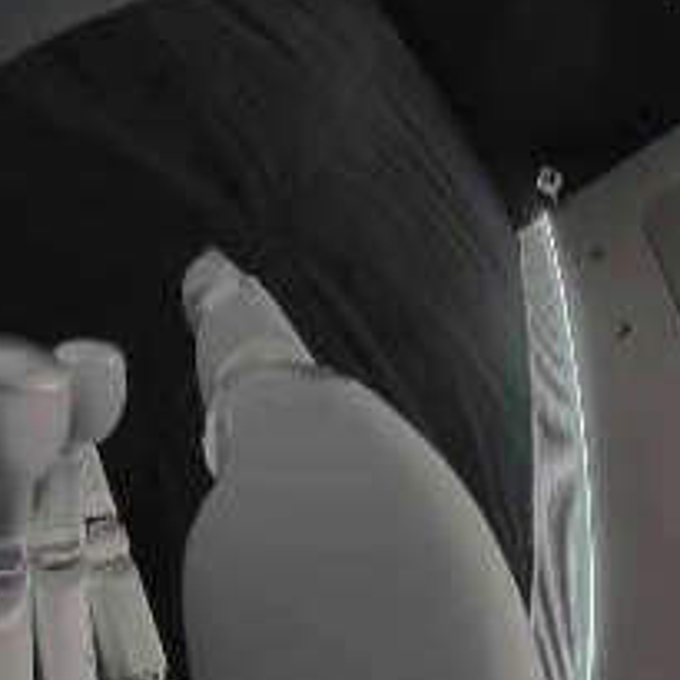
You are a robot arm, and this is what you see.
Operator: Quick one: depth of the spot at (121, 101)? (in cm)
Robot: I'd estimate 78.3 cm.
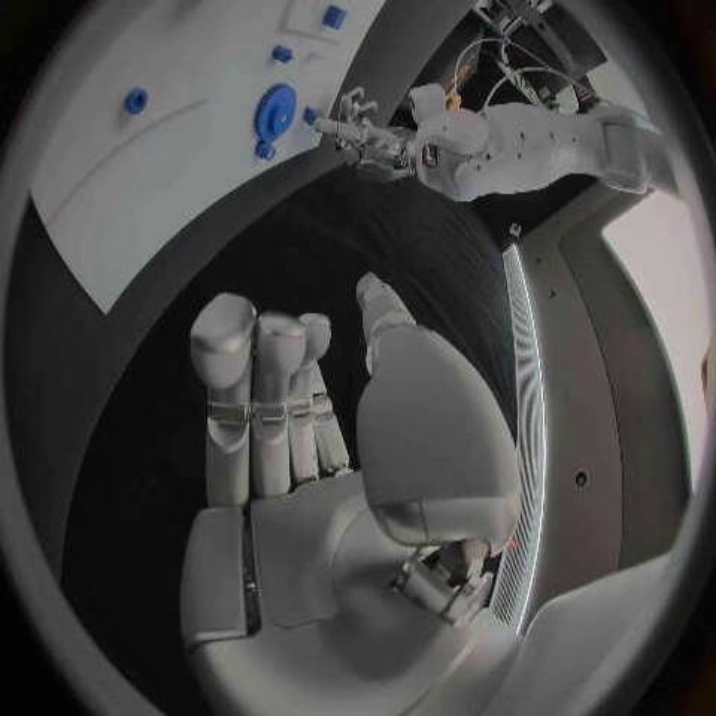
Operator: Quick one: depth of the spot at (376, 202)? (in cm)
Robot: I'd estimate 100.8 cm.
